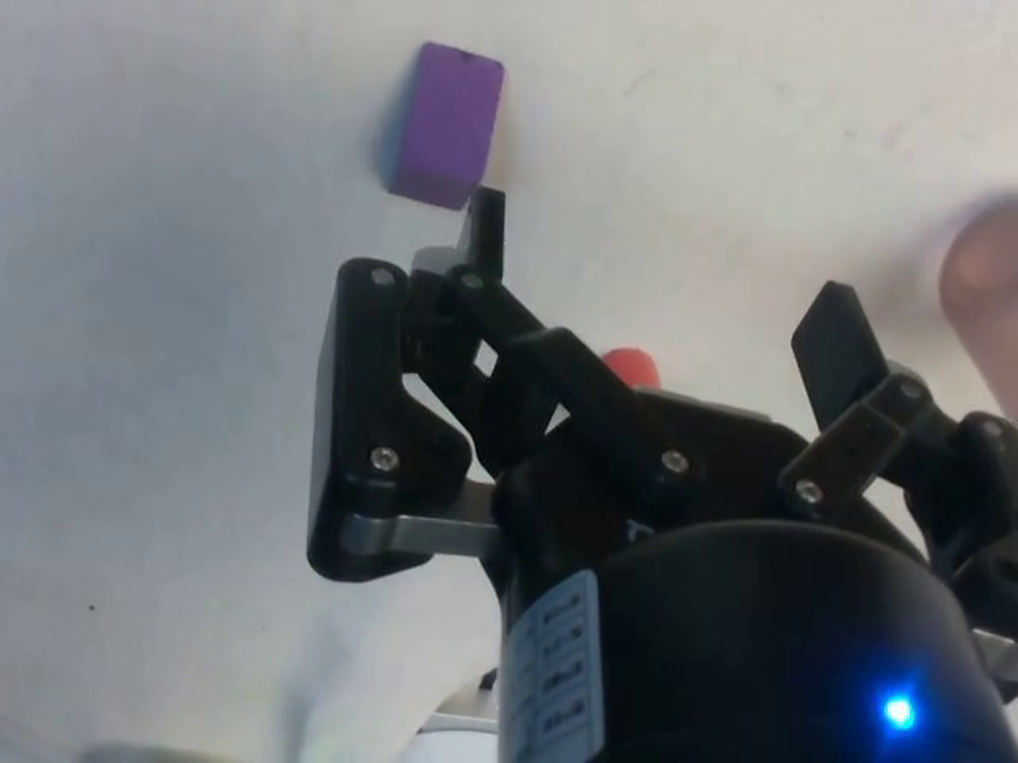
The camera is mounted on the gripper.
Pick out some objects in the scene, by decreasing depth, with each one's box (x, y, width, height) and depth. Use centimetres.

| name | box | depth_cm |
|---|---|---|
| red object | [603, 348, 59, 41] | 40.6 |
| purple block | [390, 43, 114, 167] | 32.8 |

